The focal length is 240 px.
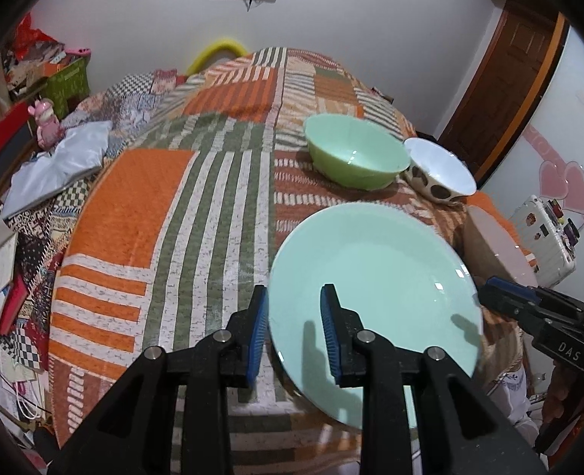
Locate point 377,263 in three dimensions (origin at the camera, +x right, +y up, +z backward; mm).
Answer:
(73, -22, -190)

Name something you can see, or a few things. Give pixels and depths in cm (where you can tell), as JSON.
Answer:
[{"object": "mint plate", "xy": [373, 284], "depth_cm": 17.8}, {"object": "white suitcase", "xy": [552, 246]}, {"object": "pink toy", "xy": [49, 120]}, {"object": "green bowl", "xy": [354, 154], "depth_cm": 32.3}]

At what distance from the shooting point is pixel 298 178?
26.6 centimetres

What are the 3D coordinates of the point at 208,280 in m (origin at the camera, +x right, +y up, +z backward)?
(-0.066, -0.034, -0.174)

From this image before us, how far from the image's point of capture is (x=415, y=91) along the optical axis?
1564 millimetres

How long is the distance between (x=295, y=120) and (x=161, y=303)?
0.38m

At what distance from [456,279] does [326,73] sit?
25.31 inches

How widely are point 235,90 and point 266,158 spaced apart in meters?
0.25

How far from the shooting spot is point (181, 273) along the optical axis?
0.17 metres

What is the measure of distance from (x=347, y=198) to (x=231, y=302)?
6.65 inches

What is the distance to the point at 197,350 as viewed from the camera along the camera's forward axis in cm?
6.9

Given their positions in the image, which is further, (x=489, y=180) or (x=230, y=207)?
(x=489, y=180)

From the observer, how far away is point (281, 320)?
0.452ft

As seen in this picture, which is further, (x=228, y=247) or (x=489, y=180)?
(x=489, y=180)

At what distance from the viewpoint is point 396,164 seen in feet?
0.90

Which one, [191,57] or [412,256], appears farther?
[191,57]

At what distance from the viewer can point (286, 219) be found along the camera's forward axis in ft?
0.72

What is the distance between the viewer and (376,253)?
7.68 inches
